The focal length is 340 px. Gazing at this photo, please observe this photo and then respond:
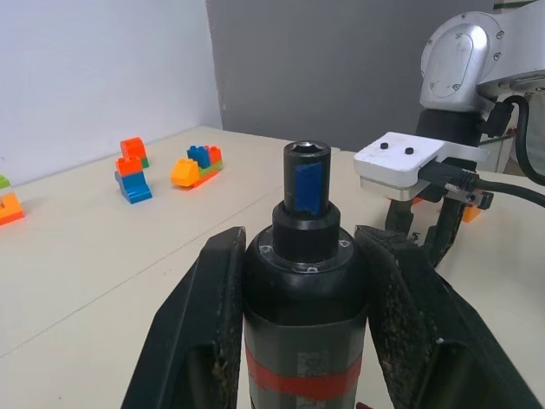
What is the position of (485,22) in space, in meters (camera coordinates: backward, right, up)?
(-0.219, 0.138, 0.119)

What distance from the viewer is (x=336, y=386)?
0.277 ft

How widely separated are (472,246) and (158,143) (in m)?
0.612

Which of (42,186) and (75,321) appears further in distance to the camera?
(42,186)

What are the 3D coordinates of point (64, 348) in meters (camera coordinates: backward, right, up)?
(-0.243, -0.151, -0.105)

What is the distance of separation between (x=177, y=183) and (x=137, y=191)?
54mm

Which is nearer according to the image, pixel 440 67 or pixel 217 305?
pixel 217 305

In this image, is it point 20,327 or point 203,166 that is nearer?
point 20,327

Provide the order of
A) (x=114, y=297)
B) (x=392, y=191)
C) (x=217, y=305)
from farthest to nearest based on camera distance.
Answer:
1. (x=114, y=297)
2. (x=392, y=191)
3. (x=217, y=305)

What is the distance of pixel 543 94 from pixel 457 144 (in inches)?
2.46

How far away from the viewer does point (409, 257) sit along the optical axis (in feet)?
0.236

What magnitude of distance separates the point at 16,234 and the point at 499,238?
1.744 ft

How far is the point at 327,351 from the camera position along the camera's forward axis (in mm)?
79

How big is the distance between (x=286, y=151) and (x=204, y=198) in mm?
391

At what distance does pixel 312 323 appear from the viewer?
7.7 cm

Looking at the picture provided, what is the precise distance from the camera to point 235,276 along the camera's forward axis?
7.5cm

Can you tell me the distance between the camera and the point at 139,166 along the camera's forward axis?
45.8 centimetres

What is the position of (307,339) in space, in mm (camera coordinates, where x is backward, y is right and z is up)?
(-78, 8, -31)

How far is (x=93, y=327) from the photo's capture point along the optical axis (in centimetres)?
26.0

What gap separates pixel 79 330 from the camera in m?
0.258

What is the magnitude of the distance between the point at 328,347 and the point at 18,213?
498mm

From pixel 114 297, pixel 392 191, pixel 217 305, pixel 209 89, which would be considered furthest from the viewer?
pixel 209 89

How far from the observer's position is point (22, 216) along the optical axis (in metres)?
0.442
